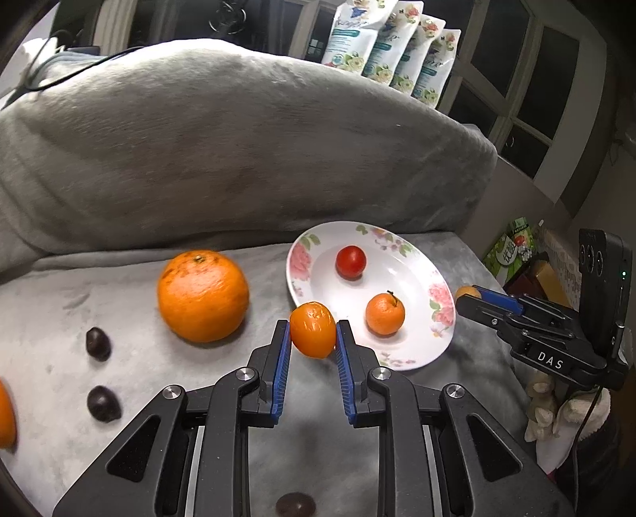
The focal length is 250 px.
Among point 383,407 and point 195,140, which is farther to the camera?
point 195,140

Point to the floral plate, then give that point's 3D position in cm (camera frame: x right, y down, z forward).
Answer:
(417, 350), at (9.1, 7.5, 19.1)

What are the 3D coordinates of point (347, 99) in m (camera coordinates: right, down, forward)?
(0.030, -0.146, 0.180)

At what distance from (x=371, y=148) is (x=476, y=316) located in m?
0.187

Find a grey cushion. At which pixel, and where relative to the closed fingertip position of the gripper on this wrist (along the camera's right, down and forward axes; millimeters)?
(219, 151), offset (-73, -122, 35)

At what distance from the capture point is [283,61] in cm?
14.6

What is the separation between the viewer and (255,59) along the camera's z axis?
0.135 meters

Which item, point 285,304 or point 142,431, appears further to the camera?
point 285,304

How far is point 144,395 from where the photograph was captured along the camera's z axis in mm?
126

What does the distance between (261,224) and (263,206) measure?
0.077ft

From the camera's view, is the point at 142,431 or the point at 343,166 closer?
the point at 142,431

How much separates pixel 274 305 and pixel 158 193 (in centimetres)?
14.2

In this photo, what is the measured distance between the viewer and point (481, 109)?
1.104 m

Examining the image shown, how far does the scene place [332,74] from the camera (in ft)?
0.542

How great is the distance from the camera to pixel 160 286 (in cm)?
14.9

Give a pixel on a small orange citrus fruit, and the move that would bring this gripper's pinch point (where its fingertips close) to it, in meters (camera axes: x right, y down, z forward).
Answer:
(313, 329), offset (0.000, -0.004, -0.019)

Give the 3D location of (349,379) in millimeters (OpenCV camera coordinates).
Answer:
(13, 40, 79)

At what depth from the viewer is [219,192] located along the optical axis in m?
0.192

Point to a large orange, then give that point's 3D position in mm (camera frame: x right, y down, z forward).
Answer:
(203, 294), at (-72, 20, 147)

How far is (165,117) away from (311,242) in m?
0.180

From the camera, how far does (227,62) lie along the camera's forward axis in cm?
12.5
